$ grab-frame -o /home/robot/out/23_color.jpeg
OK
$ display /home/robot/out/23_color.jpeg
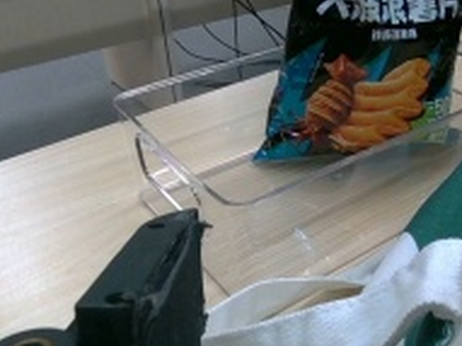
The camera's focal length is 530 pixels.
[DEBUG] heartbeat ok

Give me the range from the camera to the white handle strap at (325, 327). 5.6 inches
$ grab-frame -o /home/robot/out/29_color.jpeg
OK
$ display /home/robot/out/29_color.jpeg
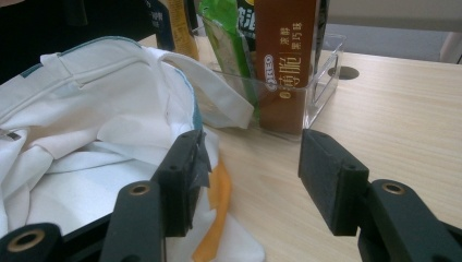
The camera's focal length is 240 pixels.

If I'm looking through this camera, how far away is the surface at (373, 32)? 78.6 inches
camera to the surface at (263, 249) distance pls 7.9 inches
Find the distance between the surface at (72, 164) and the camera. 11.7 inches
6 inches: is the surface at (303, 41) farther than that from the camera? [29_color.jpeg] yes
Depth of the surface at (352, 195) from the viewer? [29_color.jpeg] 2.8 inches
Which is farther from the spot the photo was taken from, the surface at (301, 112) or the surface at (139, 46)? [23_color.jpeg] the surface at (139, 46)
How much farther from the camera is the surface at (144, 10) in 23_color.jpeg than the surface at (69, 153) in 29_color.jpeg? 51.7 inches
